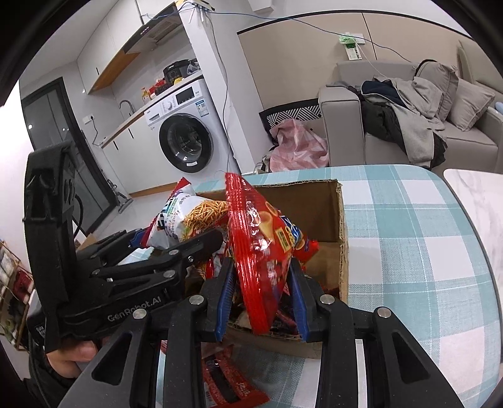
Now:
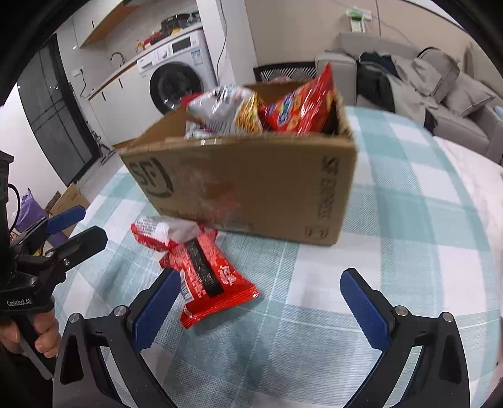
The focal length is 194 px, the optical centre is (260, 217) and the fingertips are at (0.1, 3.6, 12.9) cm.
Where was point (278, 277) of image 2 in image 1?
[286, 386]
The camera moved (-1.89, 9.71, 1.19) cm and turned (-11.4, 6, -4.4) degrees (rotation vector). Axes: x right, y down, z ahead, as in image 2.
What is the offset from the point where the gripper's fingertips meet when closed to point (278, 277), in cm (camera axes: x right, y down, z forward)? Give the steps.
Same point in image 1: (286, 386)
Lens distortion: too large to triangulate
Depth by eye: about 17.2 cm
Right of the camera: about 1.7 cm
Down from the camera: about 5.5 cm
From the fingertips = (right, down, depth) - fingertips = (1.7, 5.5, 17.2) - (0.1, 3.6, 12.9) = (1.6, 1.9, 4.3) cm
Between the fingers? no
